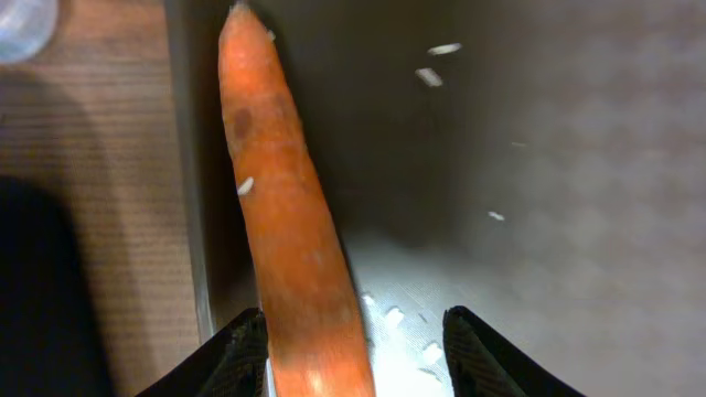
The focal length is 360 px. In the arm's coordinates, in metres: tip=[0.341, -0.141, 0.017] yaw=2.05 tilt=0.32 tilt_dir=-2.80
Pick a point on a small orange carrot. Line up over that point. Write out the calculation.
Small orange carrot: pixel (281, 221)
Going straight down, the gripper lands at: (351, 325)
Gap right in the image ≈ -0.018 m
Gap up in the image ≈ 0.028 m
Image right, in the arm's axes = (cos(yaw), sin(yaw)) = (cos(2.05), sin(2.05)) = (-0.461, 0.887)
Image up, in the arm's axes = (-sin(yaw), cos(yaw)) = (-0.887, -0.461)
Move = gap right · image right + gap up · image up = -0.018 · (-0.461, 0.887) + 0.028 · (-0.887, -0.461) = (-0.017, -0.029) m
New position = tip + move = (0.341, -0.141) + (-0.017, -0.029) = (0.324, -0.170) m
Distance to move = √((-0.017)² + (-0.029)²) = 0.034 m
Lined up before the move (within 0.02 m)? 0.034 ≥ 0.02, so no
